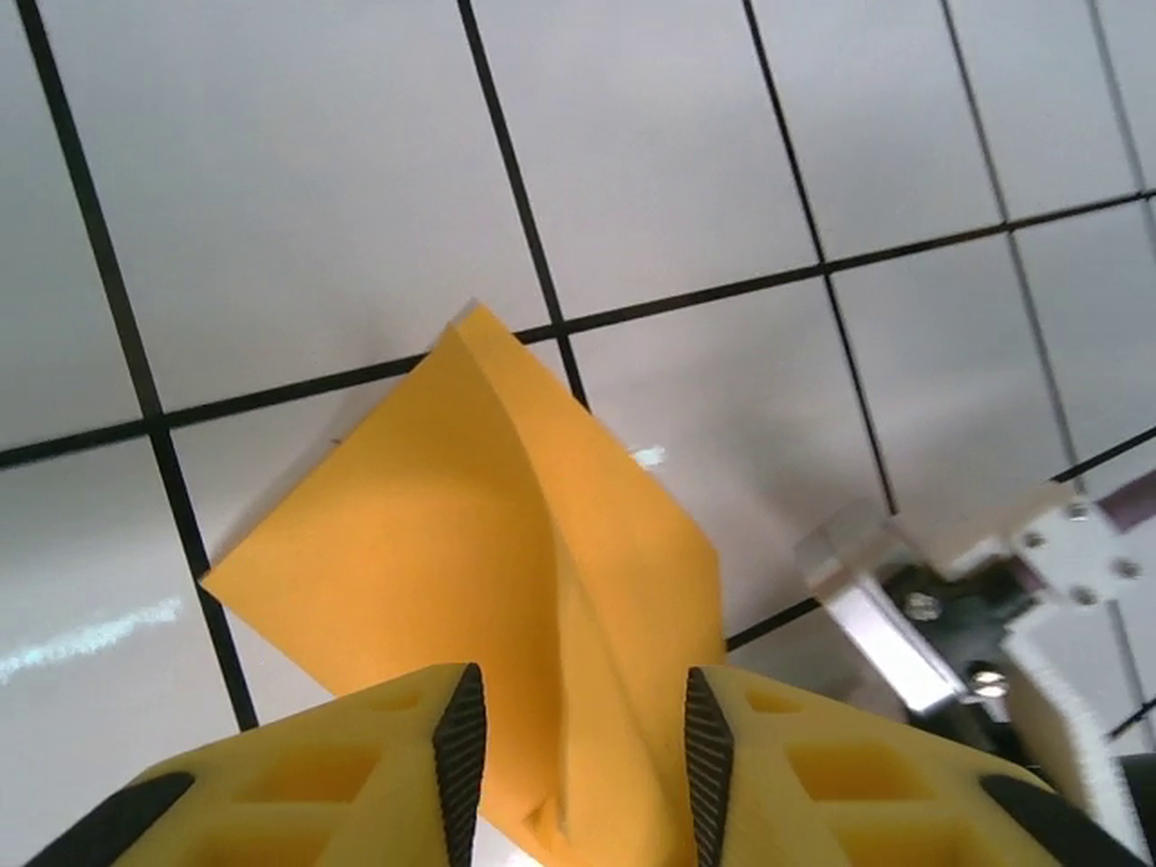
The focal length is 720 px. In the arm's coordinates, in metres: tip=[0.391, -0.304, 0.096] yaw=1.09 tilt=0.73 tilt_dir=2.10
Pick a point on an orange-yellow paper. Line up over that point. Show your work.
Orange-yellow paper: pixel (479, 524)
Spot straight below the gripper: (428, 624)
Error right in the picture ≈ 0.012 m
Error up in the picture ≈ 0.024 m
Picture right, in the arm's axes = (cos(yaw), sin(yaw)) = (cos(1.09), sin(1.09)) = (0.462, 0.887)
Picture up, in the arm's axes = (-sin(yaw), cos(yaw)) = (-0.887, 0.462)
Move = error right * picture right + error up * picture up = 0.012 * (0.462, 0.887) + 0.024 * (-0.887, 0.462) = (-0.016, 0.022) m
Goal = tip + move = (0.391, -0.304) + (-0.016, 0.022) = (0.375, -0.282) m
Length of the move = sqrt((-0.016)^2 + 0.022^2) = 0.027 m
Lined up already (within 0.02 m)? 0.027 >= 0.02, so no
